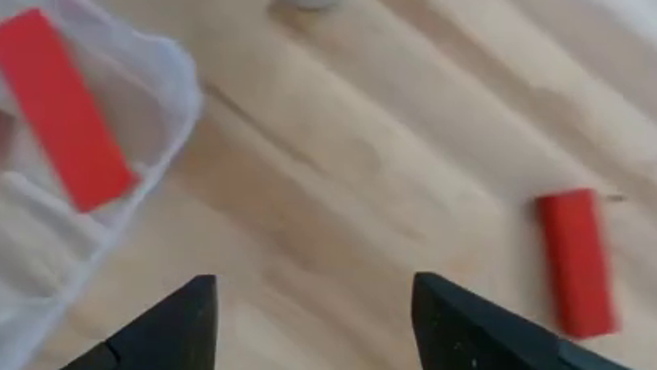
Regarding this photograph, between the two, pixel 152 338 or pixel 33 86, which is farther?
pixel 33 86

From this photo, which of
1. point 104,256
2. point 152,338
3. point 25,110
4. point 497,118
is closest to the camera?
point 152,338

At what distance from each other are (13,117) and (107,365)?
8.47 inches

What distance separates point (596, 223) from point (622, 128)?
0.195 ft

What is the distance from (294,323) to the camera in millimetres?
260

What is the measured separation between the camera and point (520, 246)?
288mm

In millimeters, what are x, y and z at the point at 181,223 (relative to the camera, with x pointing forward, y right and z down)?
(249, -72, 19)

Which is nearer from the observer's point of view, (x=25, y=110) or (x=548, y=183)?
(x=25, y=110)

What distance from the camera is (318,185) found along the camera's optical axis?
0.870 feet

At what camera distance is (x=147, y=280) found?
24.5 cm

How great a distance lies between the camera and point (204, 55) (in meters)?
0.255

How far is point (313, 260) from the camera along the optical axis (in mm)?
263

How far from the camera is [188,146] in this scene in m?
0.252

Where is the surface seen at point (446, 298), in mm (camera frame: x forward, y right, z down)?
(93, 20, 20)

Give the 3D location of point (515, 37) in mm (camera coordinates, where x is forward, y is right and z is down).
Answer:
(291, 98, -77)

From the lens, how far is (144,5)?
0.818 ft

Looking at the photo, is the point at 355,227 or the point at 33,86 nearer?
the point at 33,86

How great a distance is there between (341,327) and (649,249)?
17.8cm

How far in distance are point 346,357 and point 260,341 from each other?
0.045 meters

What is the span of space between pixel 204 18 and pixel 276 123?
6.3 centimetres

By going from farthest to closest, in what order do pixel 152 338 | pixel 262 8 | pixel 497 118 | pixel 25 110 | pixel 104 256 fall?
pixel 497 118
pixel 262 8
pixel 104 256
pixel 25 110
pixel 152 338

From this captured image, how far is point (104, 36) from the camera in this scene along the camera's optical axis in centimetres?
24.4

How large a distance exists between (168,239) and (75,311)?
5.6 centimetres
